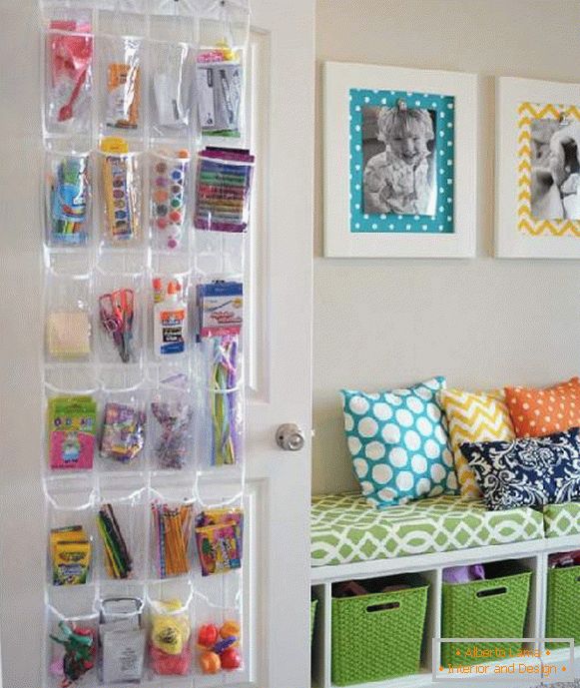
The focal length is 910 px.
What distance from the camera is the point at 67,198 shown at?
1969 mm

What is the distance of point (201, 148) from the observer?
2.08 meters

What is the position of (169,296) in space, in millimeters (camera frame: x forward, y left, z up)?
(2049, 273, 108)

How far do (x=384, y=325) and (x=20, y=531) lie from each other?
1490 millimetres

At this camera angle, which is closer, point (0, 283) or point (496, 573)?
point (0, 283)

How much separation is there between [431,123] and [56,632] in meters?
2.01

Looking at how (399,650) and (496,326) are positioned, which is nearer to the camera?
(399,650)

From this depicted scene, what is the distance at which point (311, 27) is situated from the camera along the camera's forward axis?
219cm

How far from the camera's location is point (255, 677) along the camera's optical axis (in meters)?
2.28

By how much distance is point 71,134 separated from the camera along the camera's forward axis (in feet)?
6.55

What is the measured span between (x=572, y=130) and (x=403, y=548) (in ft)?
5.44

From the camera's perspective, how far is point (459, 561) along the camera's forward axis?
2.71 m

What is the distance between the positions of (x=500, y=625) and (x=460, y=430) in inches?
24.6

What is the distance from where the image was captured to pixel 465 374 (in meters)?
3.22

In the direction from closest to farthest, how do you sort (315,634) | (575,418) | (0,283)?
(0,283) < (315,634) < (575,418)

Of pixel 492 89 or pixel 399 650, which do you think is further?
pixel 492 89

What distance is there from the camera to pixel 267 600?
2266 mm

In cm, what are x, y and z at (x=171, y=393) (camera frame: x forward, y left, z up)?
(209, 27, -12)

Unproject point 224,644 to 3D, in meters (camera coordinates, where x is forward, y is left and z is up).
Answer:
(2.14, 0.16, -0.71)

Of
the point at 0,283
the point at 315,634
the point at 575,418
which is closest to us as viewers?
the point at 0,283

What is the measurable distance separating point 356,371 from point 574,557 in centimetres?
95

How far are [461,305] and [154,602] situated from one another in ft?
5.24

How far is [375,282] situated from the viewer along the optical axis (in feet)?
10.1
